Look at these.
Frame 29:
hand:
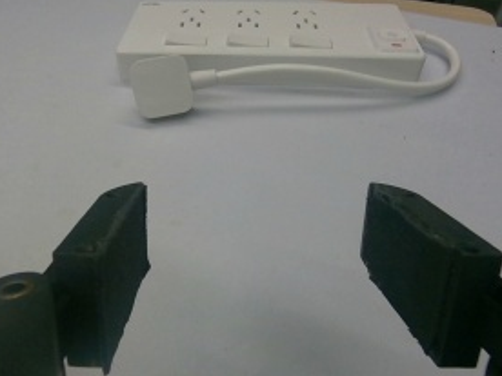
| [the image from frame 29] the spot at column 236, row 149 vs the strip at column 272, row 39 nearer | spot at column 236, row 149 |
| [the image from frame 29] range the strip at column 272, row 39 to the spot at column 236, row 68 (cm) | 3 |
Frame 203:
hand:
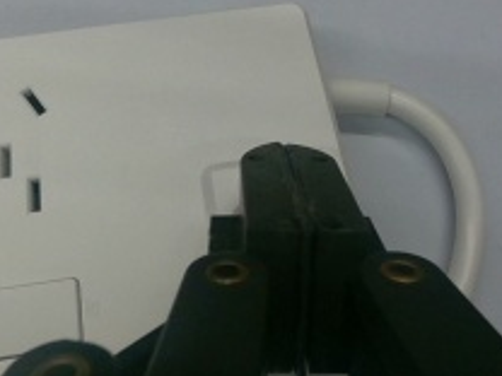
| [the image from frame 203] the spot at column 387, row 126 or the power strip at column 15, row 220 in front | power strip at column 15, row 220 |
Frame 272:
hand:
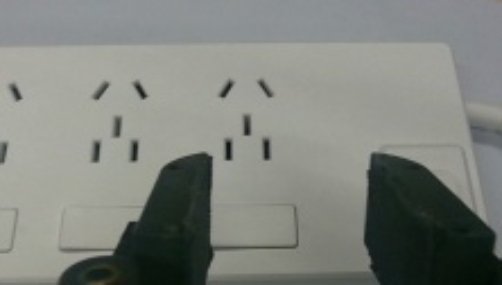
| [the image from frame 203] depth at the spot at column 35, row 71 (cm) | 13 |
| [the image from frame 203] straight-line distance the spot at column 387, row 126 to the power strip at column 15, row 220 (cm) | 10 |
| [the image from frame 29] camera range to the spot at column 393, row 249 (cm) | 9 |
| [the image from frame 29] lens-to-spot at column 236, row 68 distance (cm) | 28 |
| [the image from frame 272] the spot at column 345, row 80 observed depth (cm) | 18 |
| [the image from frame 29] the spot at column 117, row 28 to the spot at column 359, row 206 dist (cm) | 27 |
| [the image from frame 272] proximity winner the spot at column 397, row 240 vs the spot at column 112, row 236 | spot at column 397, row 240 |
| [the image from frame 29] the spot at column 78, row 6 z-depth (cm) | 38 |
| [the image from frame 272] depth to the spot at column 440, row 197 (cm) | 9 |
